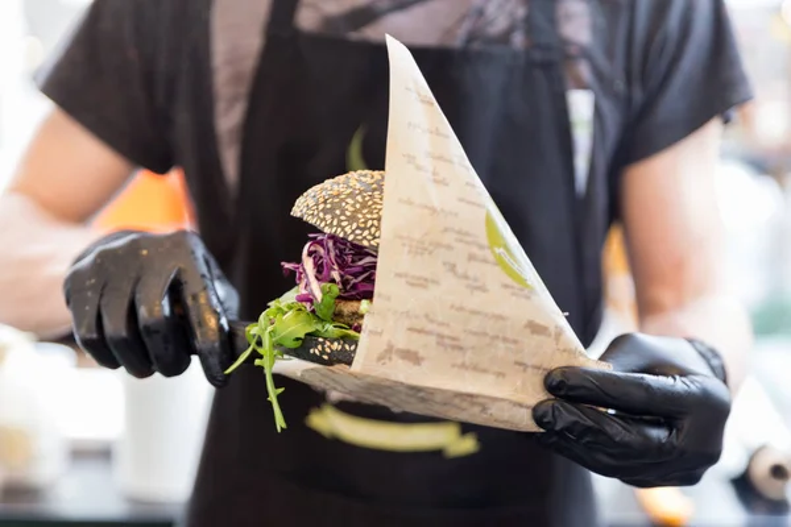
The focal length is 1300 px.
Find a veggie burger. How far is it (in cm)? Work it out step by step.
Position in the image: (323, 281)
Edge pixels: (276, 423), (368, 170)
Size in pixels = √((368 - 276)² + (423 - 170)²) = 269 px
Actual size ≈ 14.5 cm
Depth = focal length · actual size / size in pixels = 1300 · 14.5 / 269 = 70.1 cm
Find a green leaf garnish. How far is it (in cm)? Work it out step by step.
Position in the image: (289, 335)
Edge pixels: (228, 373), (332, 283)
Size in pixels = √((332 - 228)² + (373 - 283)²) = 138 px
Actual size ≈ 7.3 cm
Depth = focal length · actual size / size in pixels = 1300 · 7.3 / 138 = 68.8 cm
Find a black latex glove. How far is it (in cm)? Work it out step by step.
Position in the image: (641, 411)
Edge pixels: (537, 422), (729, 403)
Size in pixels = √((729 - 537)² + (422 - 403)²) = 193 px
Actual size ≈ 10.8 cm
Depth = focal length · actual size / size in pixels = 1300 · 10.8 / 193 = 72.7 cm
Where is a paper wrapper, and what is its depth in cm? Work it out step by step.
Position in the image: (447, 287)
Edge pixels: (400, 42), (473, 422)
Size in pixels = √((473 - 400)² + (422 - 42)²) = 387 px
Actual size ≈ 18.8 cm
Depth = focal length · actual size / size in pixels = 1300 · 18.8 / 387 = 63.2 cm
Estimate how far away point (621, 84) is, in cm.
86.7
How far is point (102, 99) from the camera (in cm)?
87.8
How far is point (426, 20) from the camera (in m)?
0.85
